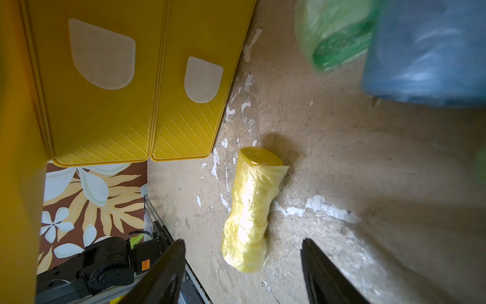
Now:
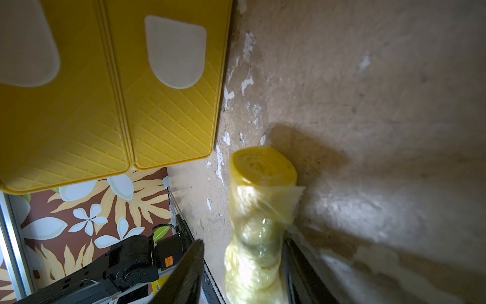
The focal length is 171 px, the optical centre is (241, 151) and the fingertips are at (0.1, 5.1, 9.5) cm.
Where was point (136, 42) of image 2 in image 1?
[178, 70]
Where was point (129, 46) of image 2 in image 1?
[174, 72]
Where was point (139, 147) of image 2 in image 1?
[159, 142]
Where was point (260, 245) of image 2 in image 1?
[257, 209]
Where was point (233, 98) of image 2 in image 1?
[233, 113]
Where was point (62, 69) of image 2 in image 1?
[131, 80]
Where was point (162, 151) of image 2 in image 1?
[174, 147]
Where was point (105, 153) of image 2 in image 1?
[134, 142]
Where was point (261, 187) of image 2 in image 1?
[264, 166]
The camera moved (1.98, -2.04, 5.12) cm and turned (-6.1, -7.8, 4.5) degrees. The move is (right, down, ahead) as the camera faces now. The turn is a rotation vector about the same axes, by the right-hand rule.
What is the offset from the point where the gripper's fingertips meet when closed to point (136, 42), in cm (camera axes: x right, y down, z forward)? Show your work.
Match in image 1: (178, 70)
Lens distortion: small
With the camera's turn undone = (178, 70) rotated by (6.1, 7.8, -4.5) degrees = (194, 55)
Disparity in x = 194 - 136 = 58 px
Pixels from centre = 194 - 241 = -47 px
Depth = (focal length * move right - pixels from centre * move ahead) / disparity = (171 * 1.98 - (-47) * 5.12) / 58 = (338.58 - (-240.64)) / 58 = 579.22 / 58 = 10.0 cm
Right of the camera ≈ -6.2 cm
Down from the camera ≈ -5.9 cm
From the fingertips = (right, down, depth) - fingertips = (-6.2, -5.9, 10.0) - (0.1, 5.1, 9.5) = (-6.3, -11.0, 0.5) cm
Would closing now pinch that exact spot? no
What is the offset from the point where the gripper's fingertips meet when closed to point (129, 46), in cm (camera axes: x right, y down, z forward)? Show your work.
Match in image 1: (174, 72)
Lens distortion: small
With the camera's turn undone = (174, 72) rotated by (6.1, 7.8, -4.5) degrees = (190, 58)
Disparity in x = 190 - 129 = 61 px
Pixels from centre = 190 - 241 = -51 px
Depth = (focal length * move right - pixels from centre * move ahead) / disparity = (171 * 1.98 - (-51) * 5.12) / 61 = (338.58 - (-261.12)) / 61 = 599.7 / 61 = 9.8 cm
Right of the camera ≈ -6.5 cm
Down from the camera ≈ -5.6 cm
From the fingertips = (right, down, depth) - fingertips = (-6.5, -5.6, 9.8) - (0.1, 5.1, 9.5) = (-6.6, -10.7, 0.3) cm
Would closing now pinch that exact spot? no
